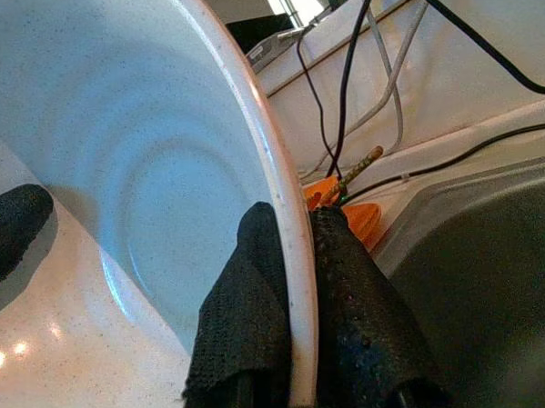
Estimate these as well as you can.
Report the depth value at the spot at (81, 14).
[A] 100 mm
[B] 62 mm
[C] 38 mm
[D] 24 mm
[A]
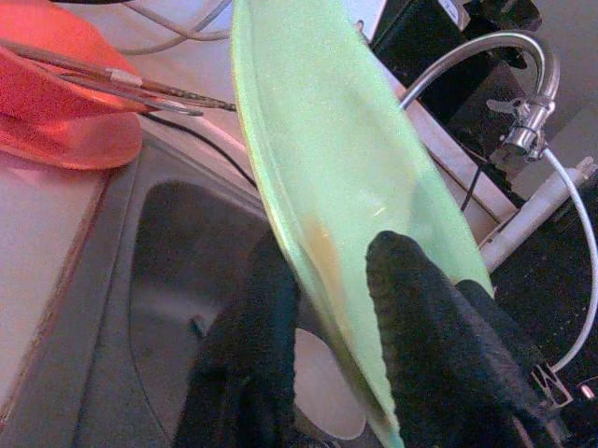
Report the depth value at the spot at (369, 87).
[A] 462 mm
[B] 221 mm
[B]
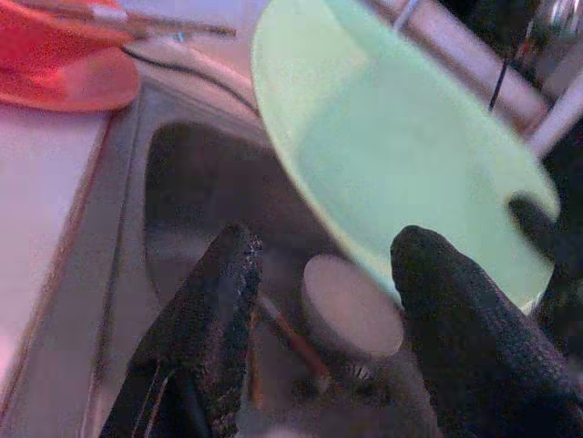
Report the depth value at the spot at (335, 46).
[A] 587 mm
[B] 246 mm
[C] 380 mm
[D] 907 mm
[B]
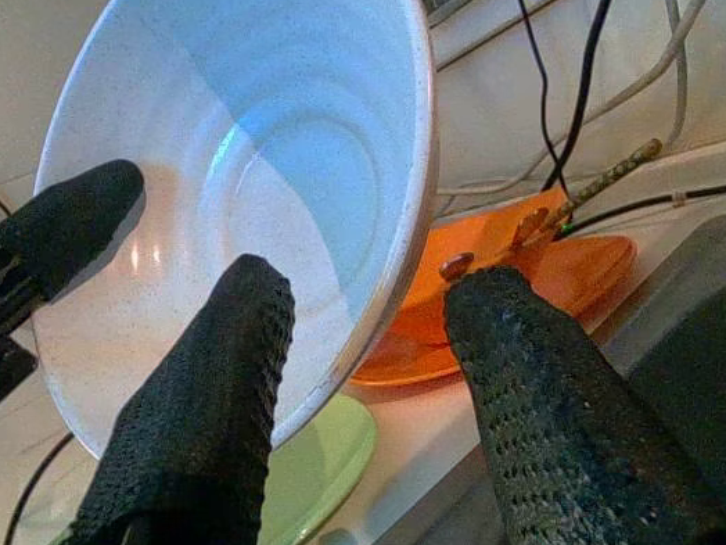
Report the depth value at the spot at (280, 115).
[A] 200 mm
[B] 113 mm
[A]
